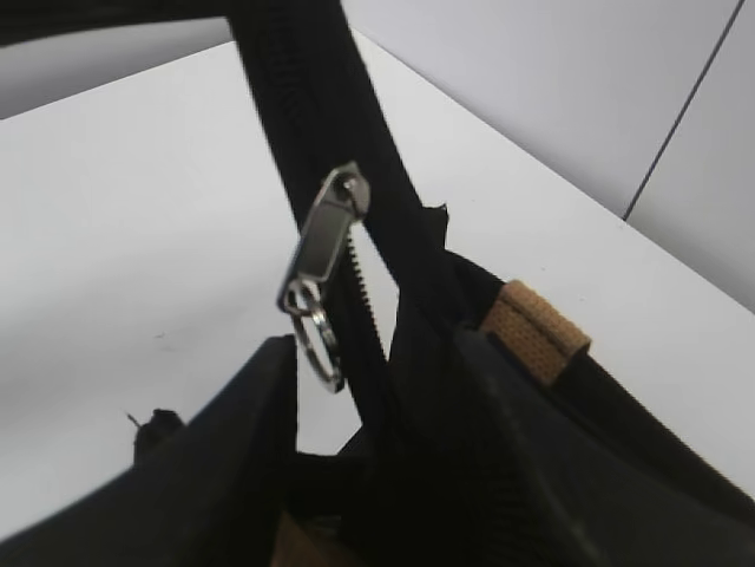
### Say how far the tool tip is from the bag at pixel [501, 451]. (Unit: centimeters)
4

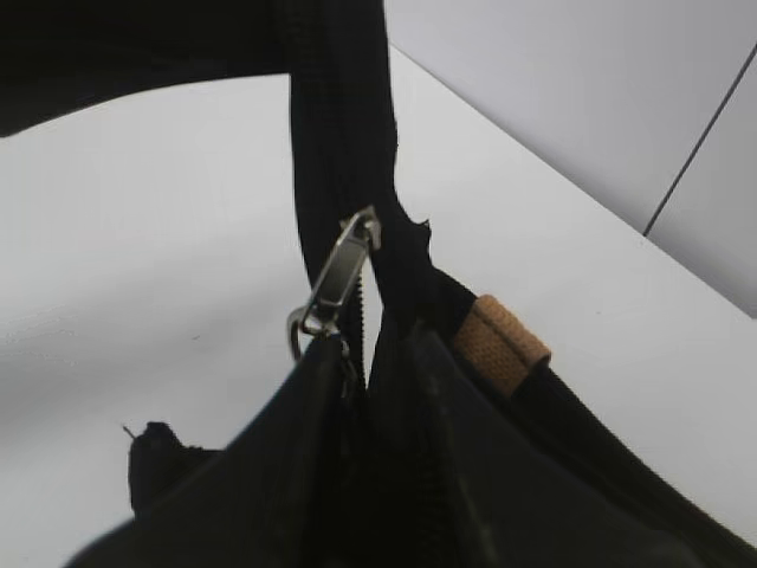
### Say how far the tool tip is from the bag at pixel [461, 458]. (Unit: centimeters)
5

